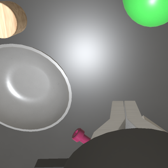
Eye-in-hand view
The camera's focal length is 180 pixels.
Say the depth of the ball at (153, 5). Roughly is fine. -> Maybe 14 cm.
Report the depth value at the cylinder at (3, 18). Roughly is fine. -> Maybe 19 cm.
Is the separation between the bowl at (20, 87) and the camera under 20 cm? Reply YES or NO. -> NO
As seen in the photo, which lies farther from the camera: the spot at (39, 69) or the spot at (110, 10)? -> I'd go with the spot at (39, 69).
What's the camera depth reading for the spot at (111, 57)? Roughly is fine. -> It's about 22 cm away.
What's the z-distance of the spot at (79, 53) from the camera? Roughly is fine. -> About 22 cm from the camera.
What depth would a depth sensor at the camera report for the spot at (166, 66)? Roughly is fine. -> 22 cm.
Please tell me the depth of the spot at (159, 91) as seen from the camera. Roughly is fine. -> Around 23 cm.
